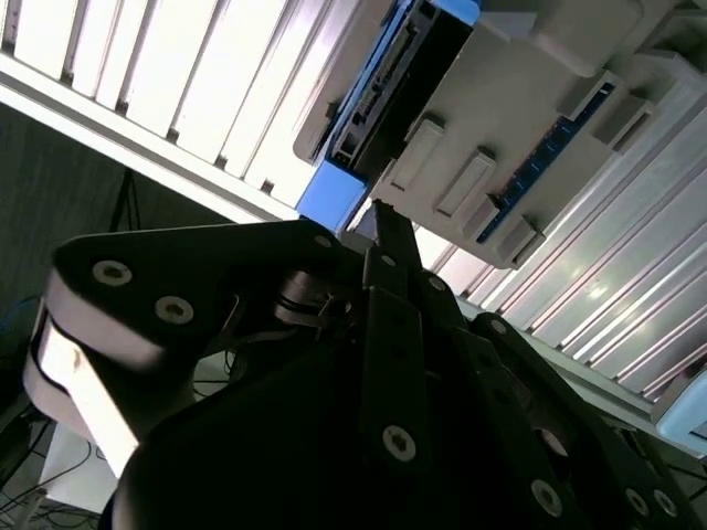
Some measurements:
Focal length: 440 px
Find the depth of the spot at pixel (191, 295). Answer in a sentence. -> The image puts the spot at pixel (191, 295) at a depth of 3.1 in.
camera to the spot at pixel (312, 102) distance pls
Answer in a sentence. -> The spot at pixel (312, 102) appears at a camera distance of 12.3 in.
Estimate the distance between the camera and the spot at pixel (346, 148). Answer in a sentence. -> From where the picture was taken, the spot at pixel (346, 148) is about 6.9 in away.
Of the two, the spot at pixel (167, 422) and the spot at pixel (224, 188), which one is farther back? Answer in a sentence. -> Between the spot at pixel (167, 422) and the spot at pixel (224, 188), the more distant from the lens is the spot at pixel (224, 188).
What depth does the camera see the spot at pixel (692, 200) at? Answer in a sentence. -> The spot at pixel (692, 200) lies at roughly 13.4 in from the camera.
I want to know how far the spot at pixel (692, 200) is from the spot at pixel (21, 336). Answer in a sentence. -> The vector from the spot at pixel (692, 200) to the spot at pixel (21, 336) has a length of 73.6 in.
